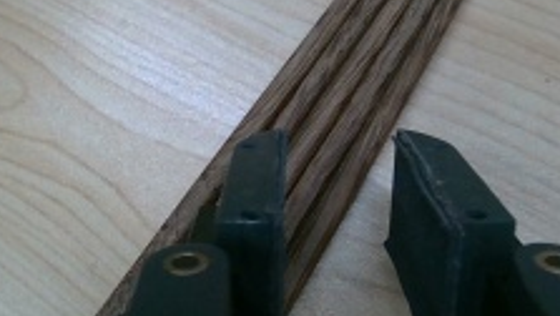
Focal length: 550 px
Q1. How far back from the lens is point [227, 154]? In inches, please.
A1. ~4.9 in.

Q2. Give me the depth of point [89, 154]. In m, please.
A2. ~0.132 m.

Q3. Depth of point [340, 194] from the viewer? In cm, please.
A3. ~12.1 cm.

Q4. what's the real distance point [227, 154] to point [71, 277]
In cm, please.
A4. ~4.4 cm.

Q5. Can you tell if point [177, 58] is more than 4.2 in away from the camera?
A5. Yes.

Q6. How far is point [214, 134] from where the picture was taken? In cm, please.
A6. ~13.1 cm.

